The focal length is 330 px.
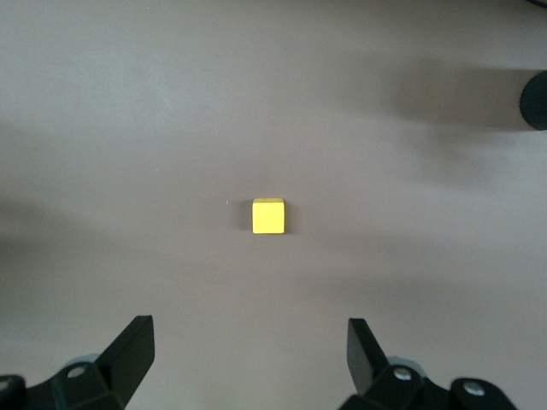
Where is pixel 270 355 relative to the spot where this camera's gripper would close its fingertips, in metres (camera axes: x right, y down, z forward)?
(0.001, 0.222, 0.456)

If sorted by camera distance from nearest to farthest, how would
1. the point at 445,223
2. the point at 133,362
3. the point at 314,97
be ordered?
the point at 133,362, the point at 314,97, the point at 445,223

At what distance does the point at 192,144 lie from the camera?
55.3 centimetres

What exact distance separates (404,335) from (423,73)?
0.460 meters

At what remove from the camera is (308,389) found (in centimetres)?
63.1

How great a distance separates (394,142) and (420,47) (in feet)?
0.502

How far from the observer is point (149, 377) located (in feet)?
2.067

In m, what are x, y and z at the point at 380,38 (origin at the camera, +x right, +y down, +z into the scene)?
(0.167, -0.267, 0.521)

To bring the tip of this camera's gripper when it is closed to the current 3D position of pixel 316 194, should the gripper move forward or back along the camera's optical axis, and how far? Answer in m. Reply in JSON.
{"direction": "forward", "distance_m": 0.402}

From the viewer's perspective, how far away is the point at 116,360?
4.51 inches

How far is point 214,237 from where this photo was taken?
581 millimetres

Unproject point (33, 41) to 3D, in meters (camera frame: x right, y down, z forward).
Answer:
(-0.388, -0.265, 0.526)

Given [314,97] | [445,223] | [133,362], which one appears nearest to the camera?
[133,362]

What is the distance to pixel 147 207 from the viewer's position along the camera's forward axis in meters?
0.572

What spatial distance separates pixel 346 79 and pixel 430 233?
301 millimetres

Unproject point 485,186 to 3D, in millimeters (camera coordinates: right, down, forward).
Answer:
(358, -34, 561)

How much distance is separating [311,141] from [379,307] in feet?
1.061

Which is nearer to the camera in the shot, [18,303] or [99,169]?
[99,169]

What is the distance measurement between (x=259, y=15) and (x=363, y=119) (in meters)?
0.233

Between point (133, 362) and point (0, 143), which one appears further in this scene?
point (0, 143)

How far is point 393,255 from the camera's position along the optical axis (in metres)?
0.584

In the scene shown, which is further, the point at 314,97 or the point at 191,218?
the point at 191,218

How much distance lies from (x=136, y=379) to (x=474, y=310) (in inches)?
25.27

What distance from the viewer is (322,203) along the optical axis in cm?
56.9

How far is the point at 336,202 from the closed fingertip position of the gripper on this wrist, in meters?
0.425

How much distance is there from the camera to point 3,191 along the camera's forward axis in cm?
56.9

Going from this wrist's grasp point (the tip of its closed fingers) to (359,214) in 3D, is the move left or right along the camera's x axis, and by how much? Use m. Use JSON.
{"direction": "right", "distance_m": 0.155}
